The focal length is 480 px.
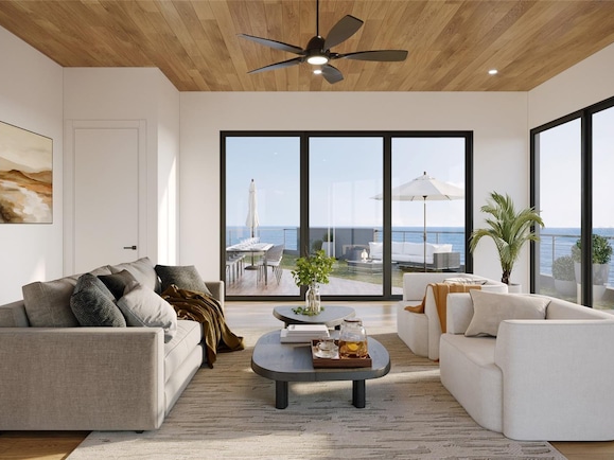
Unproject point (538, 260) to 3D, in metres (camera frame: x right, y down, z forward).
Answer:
(3.29, 0.43, 6.88)

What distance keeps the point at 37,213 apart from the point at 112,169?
1.06 metres

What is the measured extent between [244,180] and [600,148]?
4562 millimetres

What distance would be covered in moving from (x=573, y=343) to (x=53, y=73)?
588cm

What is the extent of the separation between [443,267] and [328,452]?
5160mm

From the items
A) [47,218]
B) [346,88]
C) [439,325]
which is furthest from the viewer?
[346,88]

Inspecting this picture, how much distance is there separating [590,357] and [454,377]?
86 centimetres

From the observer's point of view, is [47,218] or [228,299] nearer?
[47,218]

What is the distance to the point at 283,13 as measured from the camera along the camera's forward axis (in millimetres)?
4254

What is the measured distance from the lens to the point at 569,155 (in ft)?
20.1

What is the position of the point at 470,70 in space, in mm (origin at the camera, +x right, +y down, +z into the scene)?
(2020, -1975, 5958)

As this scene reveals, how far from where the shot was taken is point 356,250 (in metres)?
7.15

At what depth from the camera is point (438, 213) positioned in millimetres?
7141

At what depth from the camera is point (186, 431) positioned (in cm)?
268

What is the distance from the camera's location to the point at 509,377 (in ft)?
8.43

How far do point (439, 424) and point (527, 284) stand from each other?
4.94 m

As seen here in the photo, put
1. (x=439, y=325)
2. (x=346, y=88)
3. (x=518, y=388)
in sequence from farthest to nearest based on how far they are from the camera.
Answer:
(x=346, y=88) → (x=439, y=325) → (x=518, y=388)

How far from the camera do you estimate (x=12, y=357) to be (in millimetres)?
2499

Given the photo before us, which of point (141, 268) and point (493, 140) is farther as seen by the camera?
point (493, 140)

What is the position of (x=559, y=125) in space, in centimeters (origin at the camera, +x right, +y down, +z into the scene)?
(333, -138, 637)

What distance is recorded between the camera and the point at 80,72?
19.1 feet

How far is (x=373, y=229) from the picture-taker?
7.15 meters
